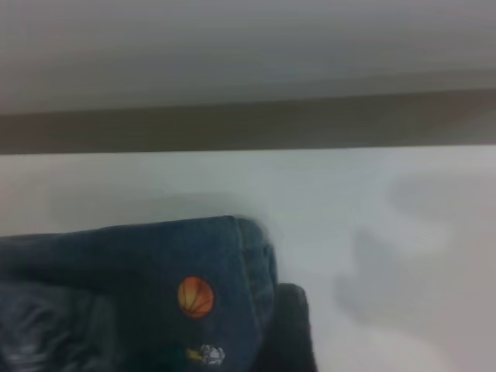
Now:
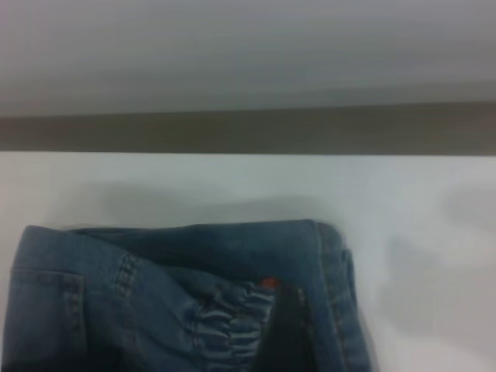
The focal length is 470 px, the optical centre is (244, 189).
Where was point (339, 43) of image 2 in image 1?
[258, 37]
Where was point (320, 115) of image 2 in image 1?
[244, 110]
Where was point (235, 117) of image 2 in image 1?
[160, 114]
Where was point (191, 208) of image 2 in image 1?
[115, 208]
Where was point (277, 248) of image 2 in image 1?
[203, 246]
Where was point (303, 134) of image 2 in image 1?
[228, 130]
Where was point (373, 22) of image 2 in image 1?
[289, 16]
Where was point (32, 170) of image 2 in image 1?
out of view
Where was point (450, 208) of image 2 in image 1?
[369, 198]
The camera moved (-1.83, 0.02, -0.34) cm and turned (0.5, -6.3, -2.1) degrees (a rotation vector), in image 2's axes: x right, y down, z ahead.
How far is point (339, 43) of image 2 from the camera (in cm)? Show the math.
In image 1: (258, 37)
Lens distortion: small
Without the rotation = (258, 37) rotated by (-0.5, 6.3, 2.1) degrees = (316, 42)
Parallax in x = 316 - 339 = -23 px
Pixels from centre = 316 - 244 = 72 px
Depth = (focal length * move right - pixels from centre * move ahead) / parallax = (470 * (-1.83) - 72 * (-0.34)) / (-23) = (-860.1 - (-24.48)) / (-23) = -835.62 / (-23) = 36.3 cm
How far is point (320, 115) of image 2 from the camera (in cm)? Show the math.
In image 1: (244, 110)
Lens distortion: small
Without the rotation = (244, 110) rotated by (-0.5, 6.3, 2.1) degrees = (299, 115)
Parallax in x = 299 - 320 = -21 px
Pixels from centre = 299 - 244 = 55 px
Depth = (focal length * move right - pixels from centre * move ahead) / parallax = (470 * (-1.83) - 55 * (-0.34)) / (-21) = (-860.1 - (-18.7)) / (-21) = -841.4 / (-21) = 40.1 cm
